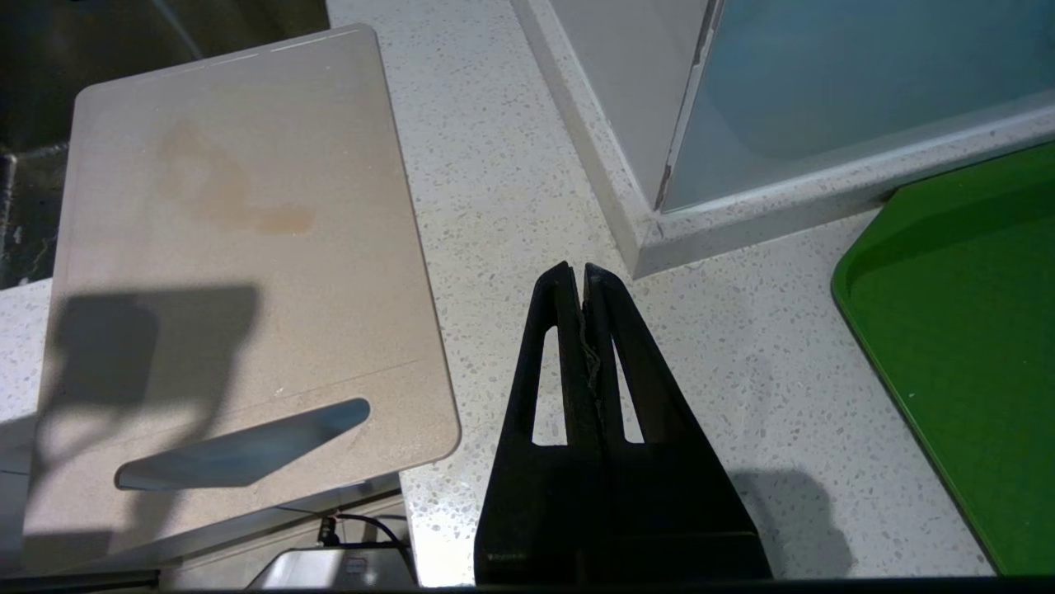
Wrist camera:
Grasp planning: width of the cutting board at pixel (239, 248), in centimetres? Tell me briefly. Maybe 27.3 cm.
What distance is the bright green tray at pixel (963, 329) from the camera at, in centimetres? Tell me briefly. 34.4 cm, roughly.
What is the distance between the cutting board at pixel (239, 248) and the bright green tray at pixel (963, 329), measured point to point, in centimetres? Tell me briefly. ~50.9 cm
